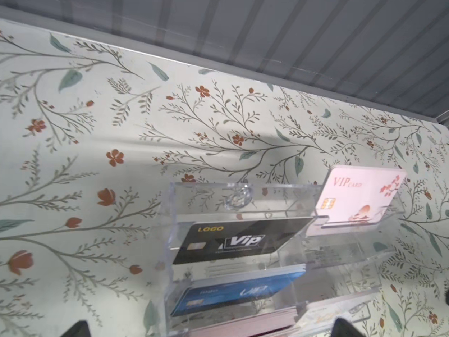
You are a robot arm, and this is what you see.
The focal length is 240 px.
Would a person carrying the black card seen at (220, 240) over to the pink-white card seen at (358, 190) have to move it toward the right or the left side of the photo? Right.
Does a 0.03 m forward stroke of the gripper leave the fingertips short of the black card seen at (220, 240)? Yes.
